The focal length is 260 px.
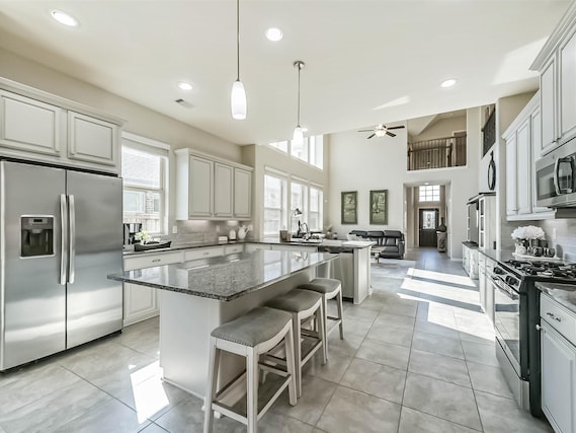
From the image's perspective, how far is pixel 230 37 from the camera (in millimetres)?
2285

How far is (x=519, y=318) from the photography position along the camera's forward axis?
1723 millimetres

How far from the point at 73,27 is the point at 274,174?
4.62m

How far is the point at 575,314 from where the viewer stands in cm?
123

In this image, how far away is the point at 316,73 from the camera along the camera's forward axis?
284cm

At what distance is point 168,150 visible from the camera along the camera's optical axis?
163 inches

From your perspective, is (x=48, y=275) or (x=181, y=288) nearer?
(x=181, y=288)

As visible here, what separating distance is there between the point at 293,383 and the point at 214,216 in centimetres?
331

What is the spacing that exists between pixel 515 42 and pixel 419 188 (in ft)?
35.7

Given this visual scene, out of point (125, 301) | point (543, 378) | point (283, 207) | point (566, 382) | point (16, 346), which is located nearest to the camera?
point (566, 382)

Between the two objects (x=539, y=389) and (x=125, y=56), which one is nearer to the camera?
(x=539, y=389)

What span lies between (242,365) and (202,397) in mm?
322

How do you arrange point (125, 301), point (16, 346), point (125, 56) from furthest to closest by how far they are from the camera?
point (125, 301) > point (125, 56) > point (16, 346)

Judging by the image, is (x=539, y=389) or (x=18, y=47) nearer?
(x=539, y=389)

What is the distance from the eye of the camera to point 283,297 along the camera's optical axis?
2174 mm

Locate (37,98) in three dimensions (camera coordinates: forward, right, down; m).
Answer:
(2.37, -2.22, -1.04)

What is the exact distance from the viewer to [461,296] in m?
4.23

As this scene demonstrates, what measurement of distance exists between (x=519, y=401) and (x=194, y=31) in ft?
12.0

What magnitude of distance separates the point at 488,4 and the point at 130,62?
3146 millimetres

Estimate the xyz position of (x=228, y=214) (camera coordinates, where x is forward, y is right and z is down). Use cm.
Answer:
(492, -111, -4)

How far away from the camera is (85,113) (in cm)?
270

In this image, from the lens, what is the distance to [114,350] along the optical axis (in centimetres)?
258

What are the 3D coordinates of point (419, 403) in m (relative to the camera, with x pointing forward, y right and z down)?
(1.80, 0.91, 1.29)
